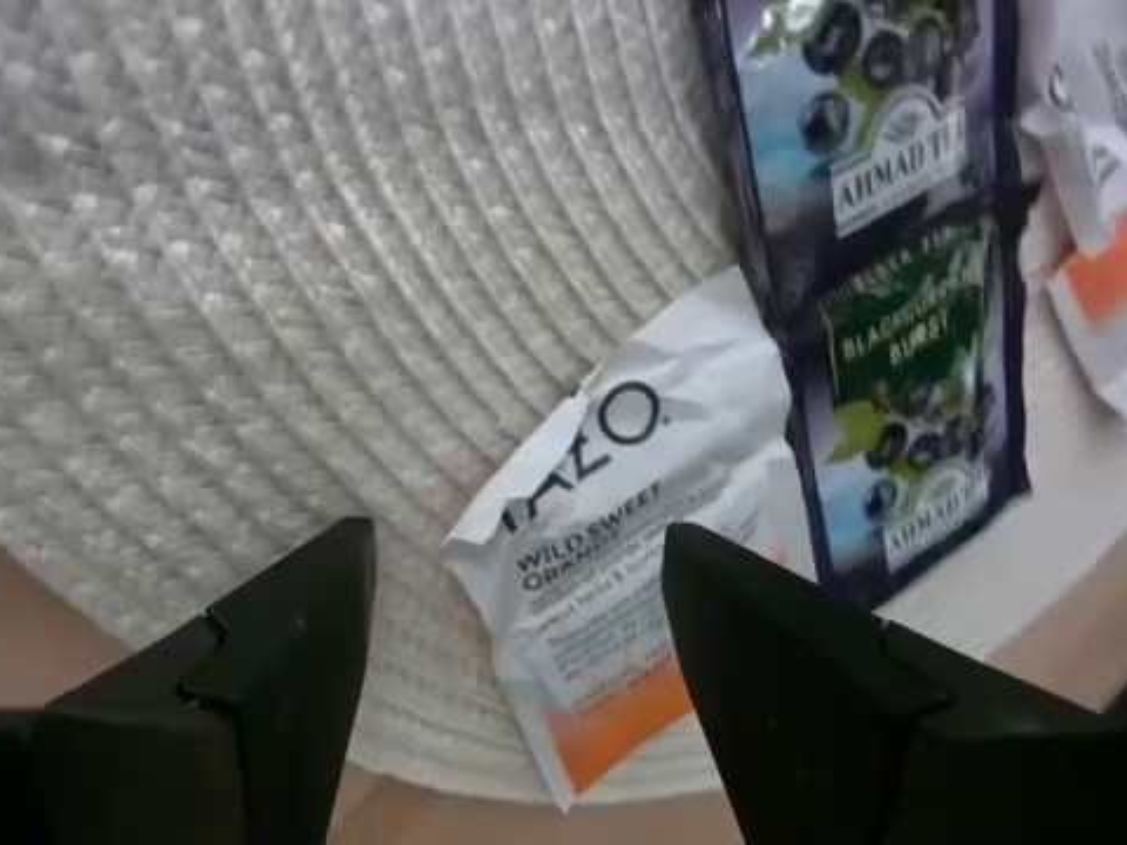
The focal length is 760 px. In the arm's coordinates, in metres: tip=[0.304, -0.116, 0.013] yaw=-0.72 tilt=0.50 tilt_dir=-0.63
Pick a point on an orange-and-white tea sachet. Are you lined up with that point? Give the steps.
Orange-and-white tea sachet: at (611, 585)
Going straight down, the gripper lands at: (496, 534)
Gap right in the image ≈ 0.024 m
Gap up in the image ≈ -0.015 m
Image right, in the arm's axes = (cos(yaw), sin(yaw)) = (cos(-0.72), sin(-0.72)) = (0.752, -0.659)
Image up, in the arm's axes = (-sin(yaw), cos(yaw)) = (0.659, 0.752)
Move = gap right × image right + gap up × image up = 0.024 × (0.752, -0.659) + (-0.015) × (0.659, 0.752) = (0.008, -0.027) m
Target = tip + move = (0.304, -0.116) + (0.008, -0.027) = (0.312, -0.143) m
Distance to move = √(0.008² + (-0.027)²) = 0.028 m
Lined up (within 0.02 m)? 0.028 ≥ 0.02, so no
